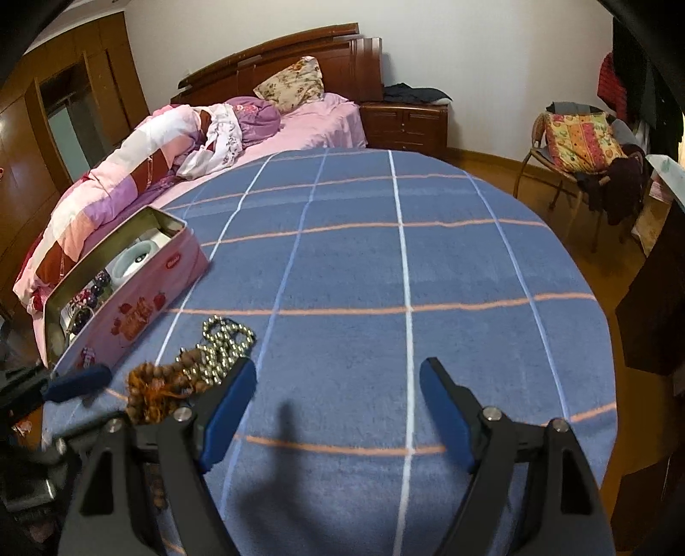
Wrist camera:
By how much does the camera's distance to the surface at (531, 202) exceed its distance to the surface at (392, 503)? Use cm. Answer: 110.2 cm.
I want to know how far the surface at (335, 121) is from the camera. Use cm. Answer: About 113.8 cm.
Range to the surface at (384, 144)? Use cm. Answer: It's about 144.3 cm away.
